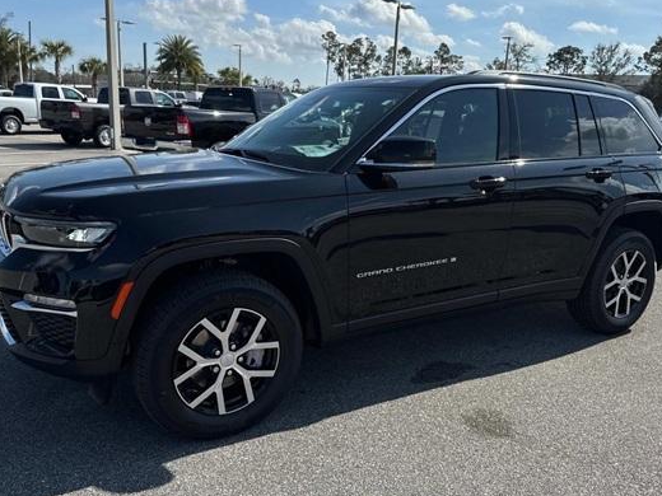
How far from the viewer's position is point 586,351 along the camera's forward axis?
4363 mm

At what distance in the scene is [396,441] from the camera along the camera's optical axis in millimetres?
3142

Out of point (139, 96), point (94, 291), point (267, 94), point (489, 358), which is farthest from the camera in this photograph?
point (139, 96)

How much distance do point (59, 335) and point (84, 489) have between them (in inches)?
26.1

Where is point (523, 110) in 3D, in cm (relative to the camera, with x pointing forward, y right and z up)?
(399, 123, 88)

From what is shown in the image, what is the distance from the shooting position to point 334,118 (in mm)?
3828

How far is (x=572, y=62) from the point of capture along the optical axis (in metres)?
59.9

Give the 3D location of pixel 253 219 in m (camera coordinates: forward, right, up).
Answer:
(2.97, -0.36, 0.14)

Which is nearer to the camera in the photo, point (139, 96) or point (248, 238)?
point (248, 238)

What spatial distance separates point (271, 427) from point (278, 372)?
0.30 metres

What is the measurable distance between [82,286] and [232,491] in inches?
42.5

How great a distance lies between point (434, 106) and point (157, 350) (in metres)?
2.06

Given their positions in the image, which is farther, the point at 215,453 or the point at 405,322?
the point at 405,322

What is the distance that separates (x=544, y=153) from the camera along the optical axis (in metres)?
4.05

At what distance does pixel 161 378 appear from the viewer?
2.88 metres

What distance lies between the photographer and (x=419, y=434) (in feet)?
10.6

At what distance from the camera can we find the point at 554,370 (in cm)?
403

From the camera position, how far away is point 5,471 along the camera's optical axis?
9.17ft

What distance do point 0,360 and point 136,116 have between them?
39.5 ft

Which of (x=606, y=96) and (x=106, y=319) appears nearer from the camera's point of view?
(x=106, y=319)

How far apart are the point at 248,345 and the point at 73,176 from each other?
1.22 meters

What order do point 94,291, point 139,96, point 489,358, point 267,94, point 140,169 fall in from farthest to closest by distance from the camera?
point 139,96
point 267,94
point 489,358
point 140,169
point 94,291

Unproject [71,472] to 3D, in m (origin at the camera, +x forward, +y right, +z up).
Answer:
(2.81, -1.14, -0.99)
